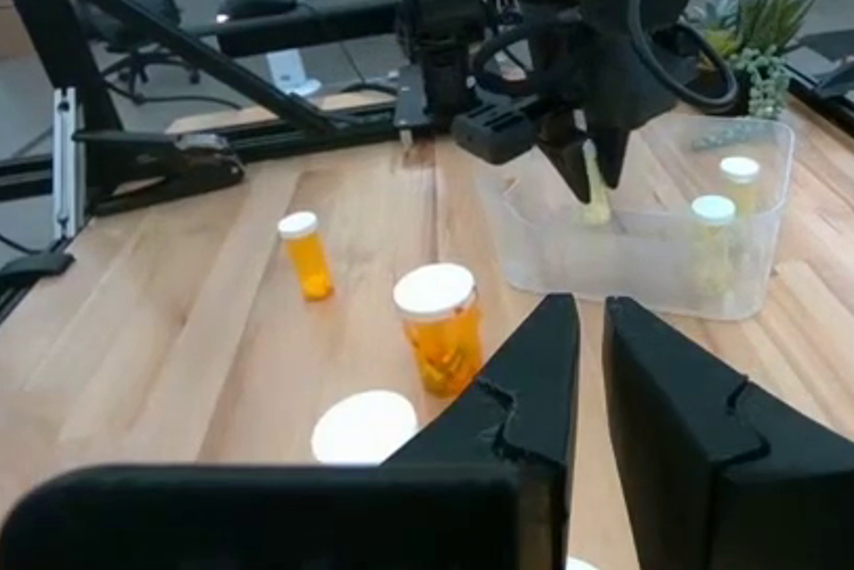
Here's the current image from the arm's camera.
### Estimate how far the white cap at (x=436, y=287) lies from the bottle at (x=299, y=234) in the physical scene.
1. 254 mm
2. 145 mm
2

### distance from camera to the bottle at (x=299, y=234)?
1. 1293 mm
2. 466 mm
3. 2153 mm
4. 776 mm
2

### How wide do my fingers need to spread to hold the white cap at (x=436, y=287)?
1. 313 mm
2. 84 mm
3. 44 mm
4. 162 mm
3

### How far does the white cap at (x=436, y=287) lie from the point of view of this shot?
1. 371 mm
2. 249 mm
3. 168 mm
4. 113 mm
1

